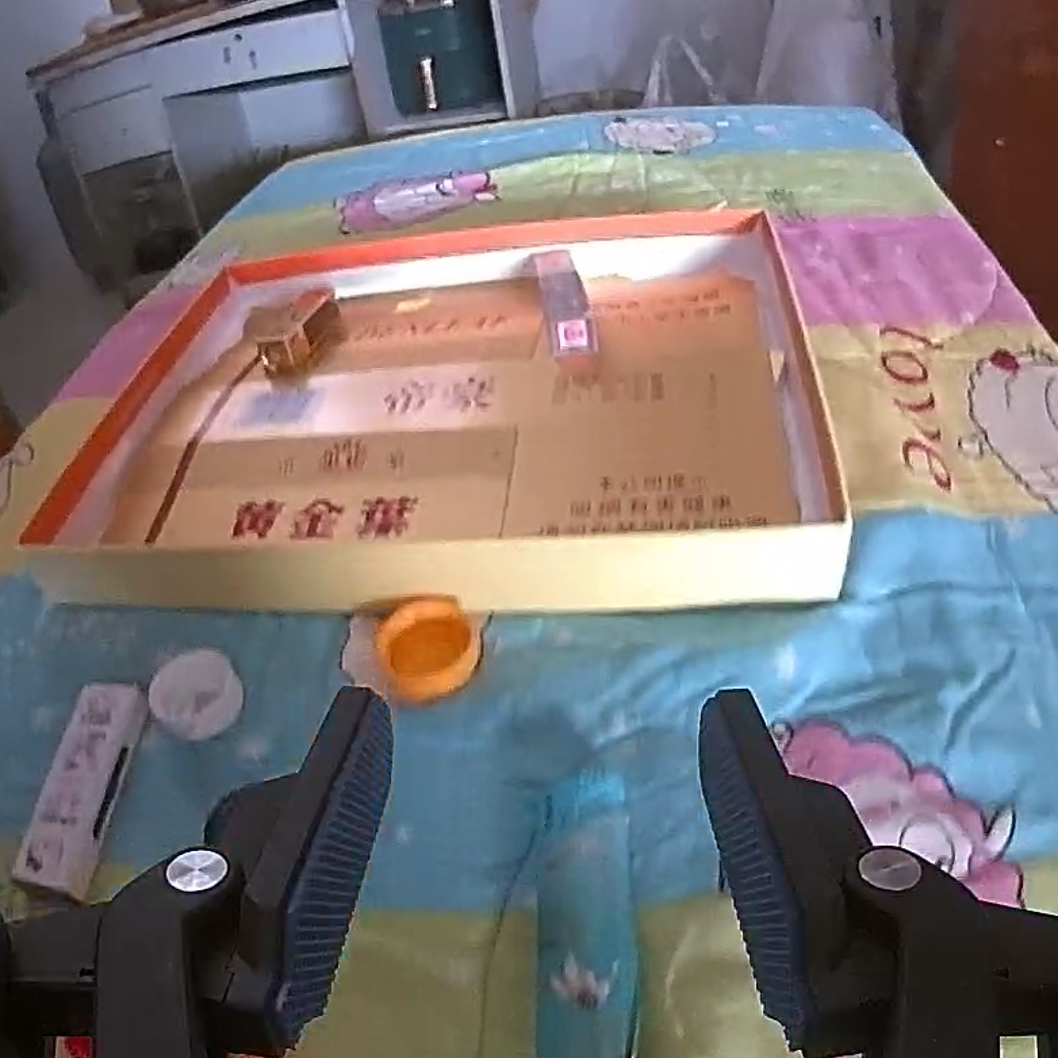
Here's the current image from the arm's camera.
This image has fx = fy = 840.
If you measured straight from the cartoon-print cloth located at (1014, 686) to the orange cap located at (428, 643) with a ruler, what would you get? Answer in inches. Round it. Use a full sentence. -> The distance from the cartoon-print cloth located at (1014, 686) to the orange cap located at (428, 643) is 7 inches.
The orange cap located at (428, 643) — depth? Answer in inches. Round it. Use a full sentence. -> From where the picture was taken, the orange cap located at (428, 643) is about 10 inches away.
